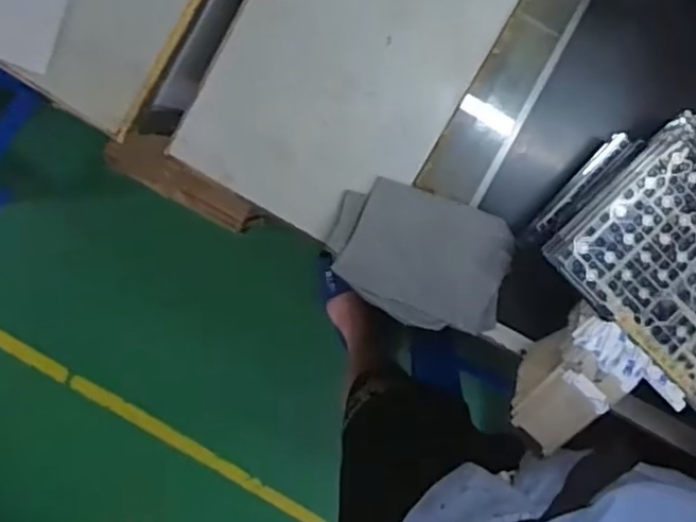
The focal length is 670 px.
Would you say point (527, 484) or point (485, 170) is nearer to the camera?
point (527, 484)

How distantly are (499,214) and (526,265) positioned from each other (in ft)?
0.17

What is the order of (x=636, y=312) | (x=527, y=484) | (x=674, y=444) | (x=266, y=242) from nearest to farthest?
(x=636, y=312) → (x=527, y=484) → (x=674, y=444) → (x=266, y=242)

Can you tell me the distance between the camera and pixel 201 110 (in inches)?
23.46

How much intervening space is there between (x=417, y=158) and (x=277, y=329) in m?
0.92

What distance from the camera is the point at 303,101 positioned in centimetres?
59.2

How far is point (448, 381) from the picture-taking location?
4.295ft

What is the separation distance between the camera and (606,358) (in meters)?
0.48

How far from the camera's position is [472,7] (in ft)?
1.88

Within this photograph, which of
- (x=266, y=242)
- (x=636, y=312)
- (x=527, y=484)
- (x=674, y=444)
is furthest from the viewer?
(x=266, y=242)

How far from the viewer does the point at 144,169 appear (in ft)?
4.59

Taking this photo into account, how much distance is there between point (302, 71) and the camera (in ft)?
1.93

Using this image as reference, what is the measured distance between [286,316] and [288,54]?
0.91 metres

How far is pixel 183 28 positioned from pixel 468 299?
349 mm

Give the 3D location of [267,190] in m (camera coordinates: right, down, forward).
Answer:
(-0.069, -0.062, 0.600)

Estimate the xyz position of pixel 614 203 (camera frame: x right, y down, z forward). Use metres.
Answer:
(0.194, -0.042, 0.467)

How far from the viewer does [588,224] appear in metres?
0.47

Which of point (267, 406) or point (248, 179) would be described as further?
point (267, 406)

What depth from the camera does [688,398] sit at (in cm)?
48.5

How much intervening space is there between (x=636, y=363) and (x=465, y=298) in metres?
0.17

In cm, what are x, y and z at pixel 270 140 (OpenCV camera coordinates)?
(-6.7, -10.5, 59.5)

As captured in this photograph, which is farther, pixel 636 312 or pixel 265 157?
pixel 265 157

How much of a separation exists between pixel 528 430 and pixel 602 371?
0.07 metres
